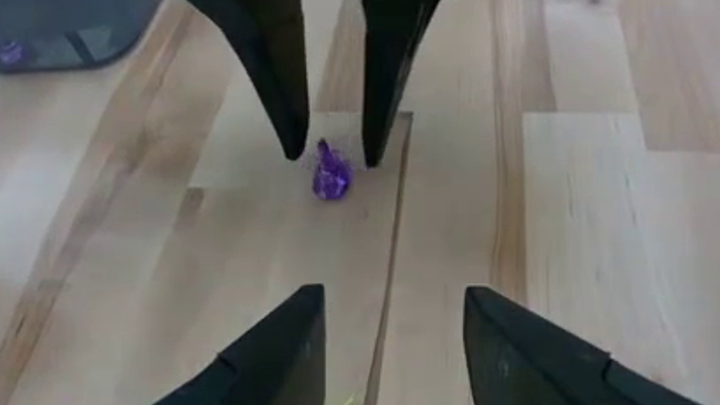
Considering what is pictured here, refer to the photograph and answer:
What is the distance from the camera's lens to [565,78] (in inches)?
9.41

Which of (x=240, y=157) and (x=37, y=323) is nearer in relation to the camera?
(x=37, y=323)

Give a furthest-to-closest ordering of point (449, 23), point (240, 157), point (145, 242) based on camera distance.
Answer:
1. point (449, 23)
2. point (240, 157)
3. point (145, 242)

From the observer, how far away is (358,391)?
169mm

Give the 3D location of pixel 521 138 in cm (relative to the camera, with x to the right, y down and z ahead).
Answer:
(6.2, -2.5, 22.2)

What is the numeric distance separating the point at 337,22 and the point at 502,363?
0.756 feet

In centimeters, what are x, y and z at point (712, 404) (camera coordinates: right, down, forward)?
(9.5, 5.5, 15.5)

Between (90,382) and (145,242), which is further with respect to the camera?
(145,242)

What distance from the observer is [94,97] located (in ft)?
0.894

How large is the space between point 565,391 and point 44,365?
18.0cm

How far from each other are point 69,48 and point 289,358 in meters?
0.262

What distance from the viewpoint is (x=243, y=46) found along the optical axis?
0.194 metres

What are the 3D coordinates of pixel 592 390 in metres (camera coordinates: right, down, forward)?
(0.027, 0.022, 0.067)

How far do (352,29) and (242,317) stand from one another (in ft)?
0.513

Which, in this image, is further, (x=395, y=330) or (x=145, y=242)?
(x=145, y=242)

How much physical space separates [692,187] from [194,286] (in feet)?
0.579

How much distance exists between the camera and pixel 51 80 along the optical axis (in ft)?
0.941

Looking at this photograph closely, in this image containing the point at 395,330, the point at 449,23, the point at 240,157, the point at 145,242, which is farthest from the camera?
the point at 449,23

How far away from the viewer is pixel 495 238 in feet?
0.642

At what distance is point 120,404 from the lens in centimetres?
17.6

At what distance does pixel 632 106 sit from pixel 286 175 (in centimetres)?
13.8

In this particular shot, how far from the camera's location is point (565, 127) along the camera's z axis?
22.2cm

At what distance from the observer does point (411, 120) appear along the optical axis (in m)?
0.235
